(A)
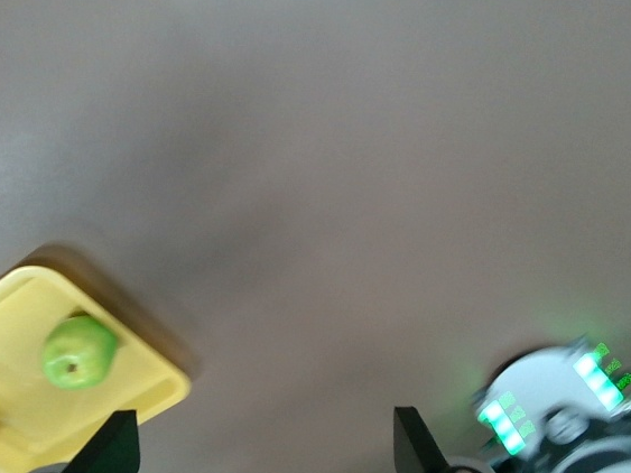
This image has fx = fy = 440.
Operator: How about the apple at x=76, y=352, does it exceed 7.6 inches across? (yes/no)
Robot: No.
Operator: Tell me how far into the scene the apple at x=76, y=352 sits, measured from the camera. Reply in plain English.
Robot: Looks like 18.8 inches.
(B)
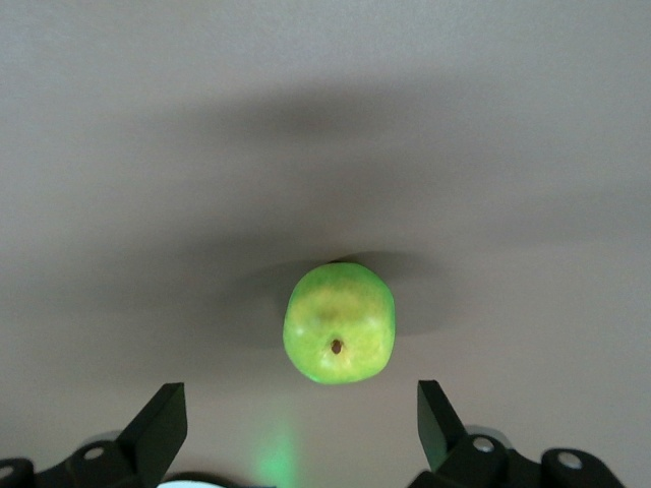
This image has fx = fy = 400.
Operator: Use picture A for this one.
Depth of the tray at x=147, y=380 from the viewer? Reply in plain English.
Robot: It's 23.5 inches away.
